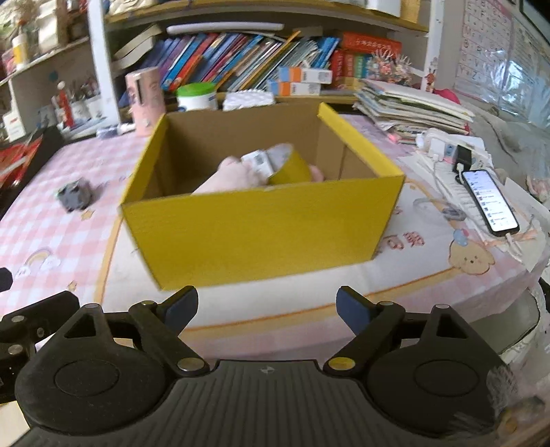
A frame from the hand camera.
What is the depth value of the point at [321, 324]?
Approximately 0.229 m.

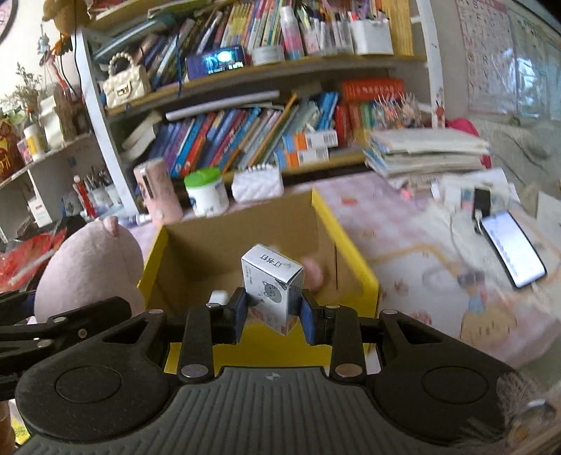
What is the depth value of the point at [210, 210]?
Approximately 0.605 m.

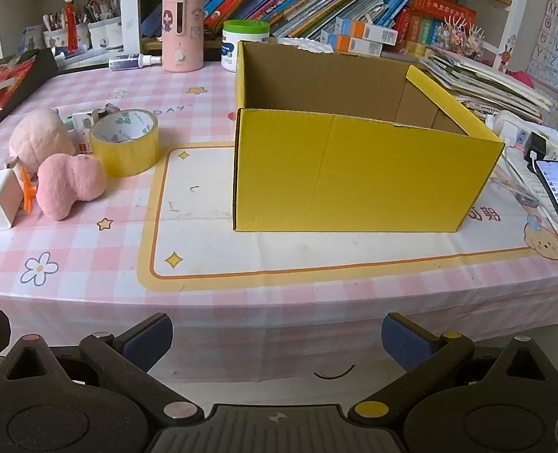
What is the depth value of the point at [223, 144]?
Approximately 0.387 m.

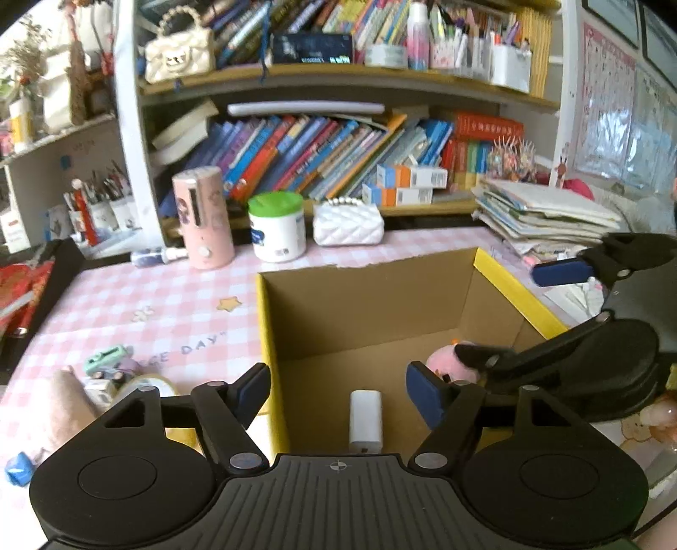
What is the depth value of the point at [448, 215]?
Approximately 0.677 m.

